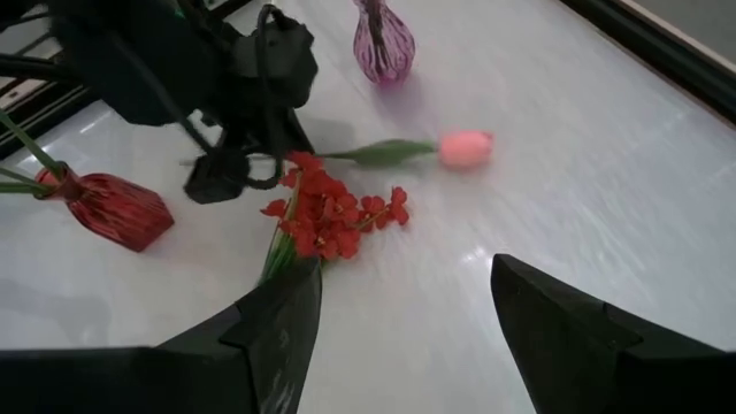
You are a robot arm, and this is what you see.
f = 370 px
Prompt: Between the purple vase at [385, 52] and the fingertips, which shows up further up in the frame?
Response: The purple vase at [385, 52].

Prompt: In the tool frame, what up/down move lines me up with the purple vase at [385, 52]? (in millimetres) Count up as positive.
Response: 71

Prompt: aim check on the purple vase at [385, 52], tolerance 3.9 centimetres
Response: Nope.

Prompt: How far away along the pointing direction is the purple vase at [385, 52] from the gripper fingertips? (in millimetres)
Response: 298

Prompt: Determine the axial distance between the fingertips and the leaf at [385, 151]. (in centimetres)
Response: 28.3

